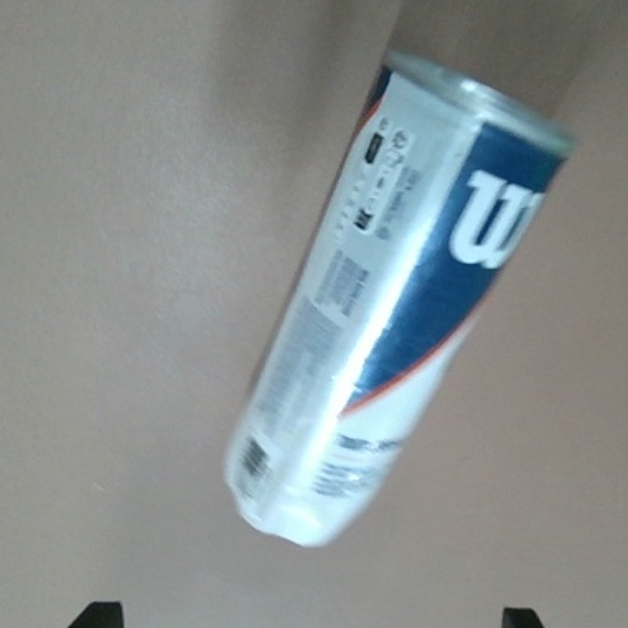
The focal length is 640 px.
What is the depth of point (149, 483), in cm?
37.2
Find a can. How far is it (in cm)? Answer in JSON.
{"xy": [450, 165], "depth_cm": 20.4}
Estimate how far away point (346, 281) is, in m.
0.23
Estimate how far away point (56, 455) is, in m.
0.36
